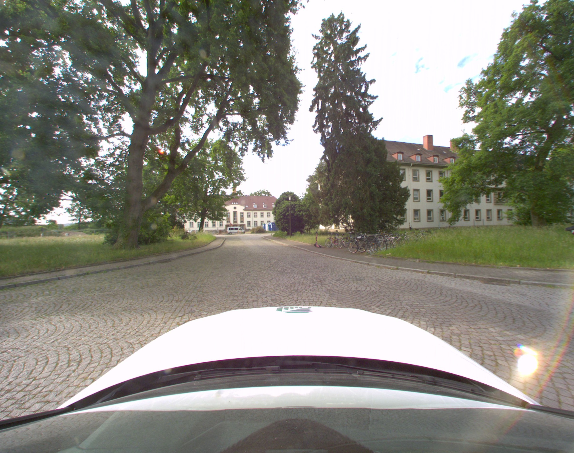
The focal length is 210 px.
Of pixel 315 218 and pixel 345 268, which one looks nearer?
pixel 345 268

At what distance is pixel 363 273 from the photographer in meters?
6.94

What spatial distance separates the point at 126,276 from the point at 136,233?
29.5 feet

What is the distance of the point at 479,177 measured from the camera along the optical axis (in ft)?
75.5

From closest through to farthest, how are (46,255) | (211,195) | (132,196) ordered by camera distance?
(46,255) < (132,196) < (211,195)

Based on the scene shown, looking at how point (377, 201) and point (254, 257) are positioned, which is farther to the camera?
point (377, 201)

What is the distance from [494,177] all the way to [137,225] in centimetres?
3757

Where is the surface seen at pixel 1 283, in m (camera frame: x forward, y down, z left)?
(6.93, 1.85, 9.33)

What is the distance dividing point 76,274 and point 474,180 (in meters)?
34.3

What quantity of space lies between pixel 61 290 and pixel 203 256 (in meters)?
7.14

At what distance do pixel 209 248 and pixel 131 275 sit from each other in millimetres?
9128

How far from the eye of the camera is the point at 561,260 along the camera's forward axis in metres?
7.06

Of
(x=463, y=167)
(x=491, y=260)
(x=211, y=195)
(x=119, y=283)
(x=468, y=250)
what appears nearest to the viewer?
(x=119, y=283)

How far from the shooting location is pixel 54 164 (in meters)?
8.35

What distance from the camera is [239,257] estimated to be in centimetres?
1156

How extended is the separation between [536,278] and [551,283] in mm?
361

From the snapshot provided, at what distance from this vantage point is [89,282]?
6799 millimetres

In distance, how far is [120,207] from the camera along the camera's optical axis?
1645 centimetres

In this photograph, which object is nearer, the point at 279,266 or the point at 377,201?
the point at 279,266

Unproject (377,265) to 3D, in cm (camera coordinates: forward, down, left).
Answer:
(871, 163, -349)

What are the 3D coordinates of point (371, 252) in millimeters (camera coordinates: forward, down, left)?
(11555, 1467, -4345)

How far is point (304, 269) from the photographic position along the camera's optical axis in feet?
25.2

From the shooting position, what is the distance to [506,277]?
625 centimetres
